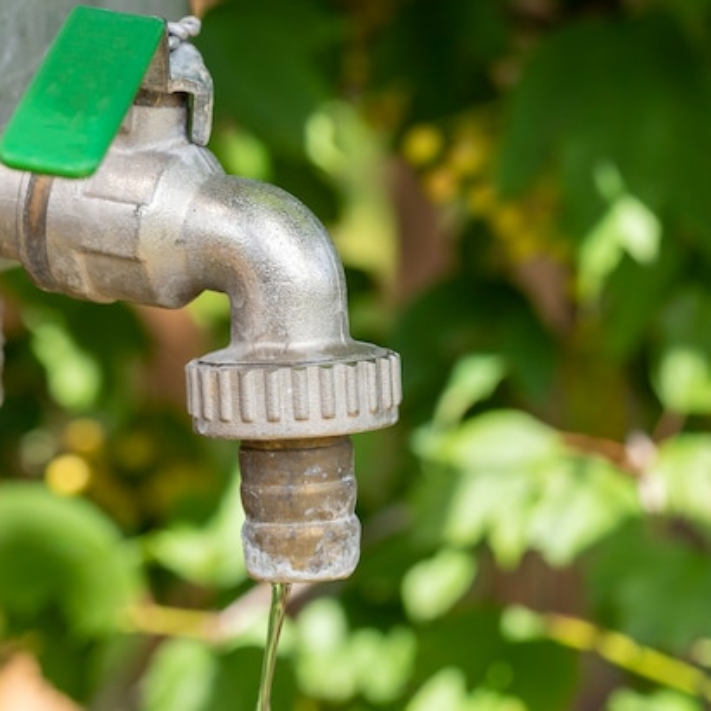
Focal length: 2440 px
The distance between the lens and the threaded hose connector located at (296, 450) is 36.1 cm.
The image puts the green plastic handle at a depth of 35.5 cm.
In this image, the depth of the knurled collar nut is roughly 35.2 cm.
